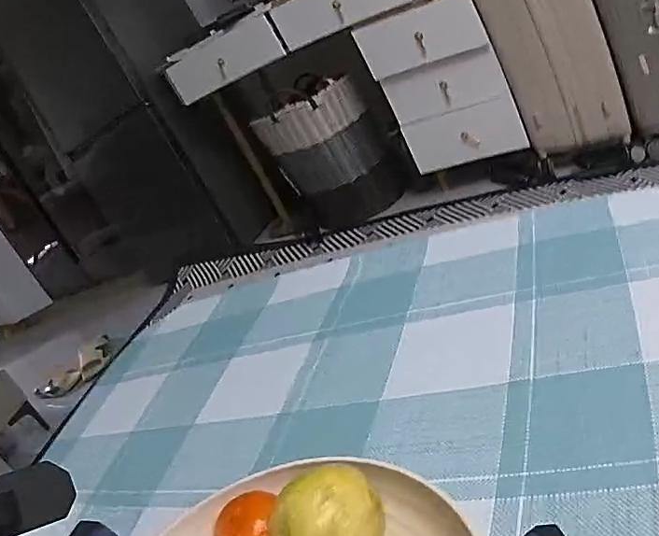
[INFO] the spot at 628,53 range from camera (centimeters): 147
[INFO] the spot at 580,315 range from camera (centimeters): 32
[INFO] the spot at 602,78 range from camera (centimeters): 156
[INFO] the spot at 497,54 range from camera (centimeters): 166
[INFO] the spot at 463,131 range from camera (centimeters): 186
[INFO] the spot at 520,428 range from camera (centimeters): 27
[INFO] the spot at 244,156 camera range (centimeters): 228
[INFO] range the spot at 580,315 to the spot at 497,54 (centimeters): 156
